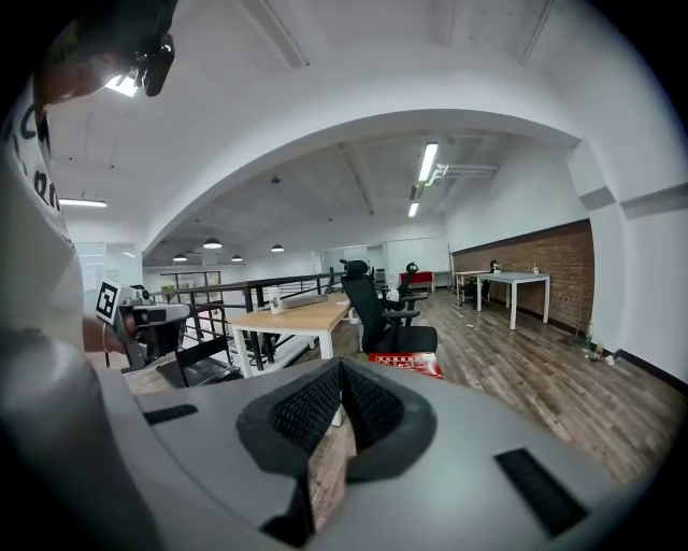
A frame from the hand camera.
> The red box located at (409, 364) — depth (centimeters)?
73.3
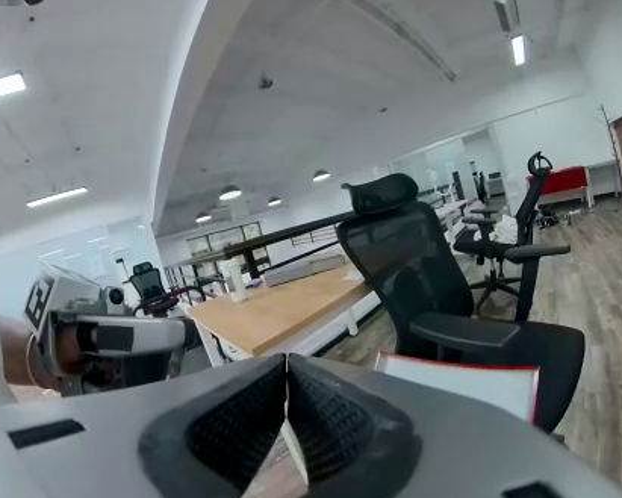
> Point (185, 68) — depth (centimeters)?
105.8
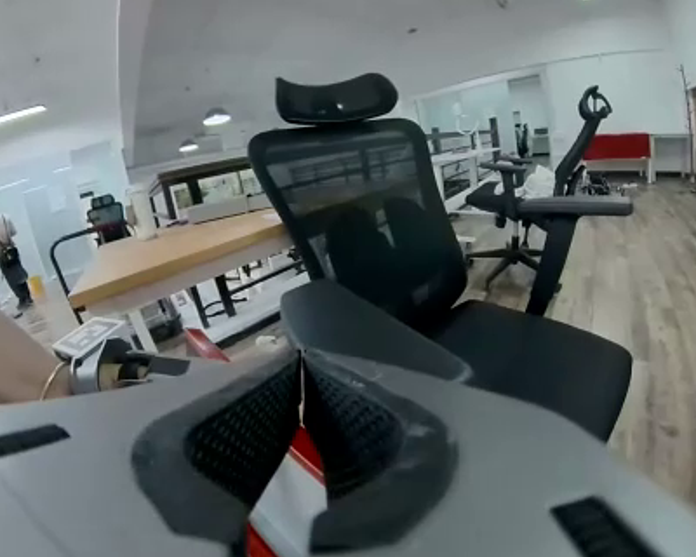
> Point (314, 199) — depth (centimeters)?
58.1
